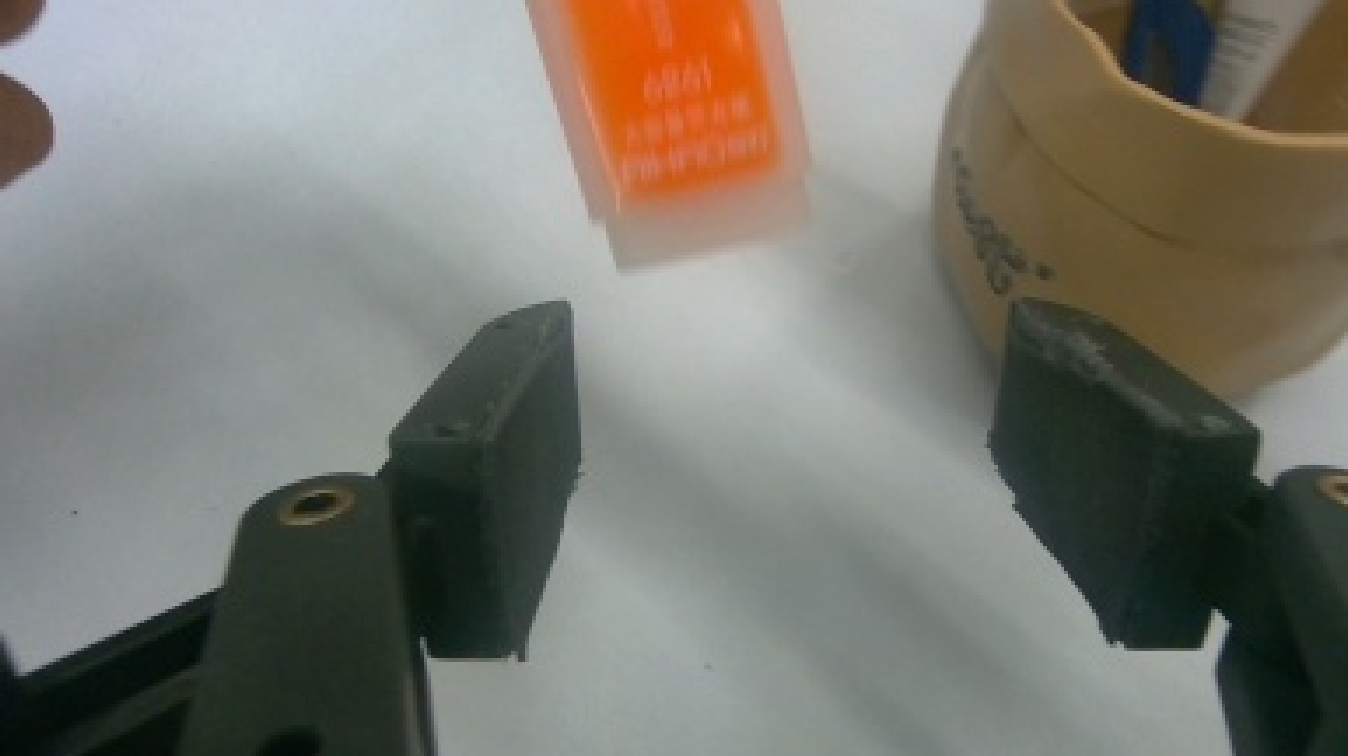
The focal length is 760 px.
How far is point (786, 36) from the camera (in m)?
0.226
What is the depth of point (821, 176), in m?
0.197
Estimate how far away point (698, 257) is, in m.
0.187
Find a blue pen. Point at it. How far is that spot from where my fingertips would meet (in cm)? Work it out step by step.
Where the fingertips would meet: pixel (794, 404), depth ≈ 11.2 cm
Blue pen: pixel (1174, 12), depth ≈ 11.7 cm
Ahead = object depth - fingertip depth = 11.7 - 11.2 = 0.5 cm
Right of the fingertips ≈ 5.9 cm
Down from the fingertips ≈ -6.1 cm
Distance = √(ahead² + right² + down²) = √(0.5² + 5.9² + (-6.1)²) = 8.5 cm
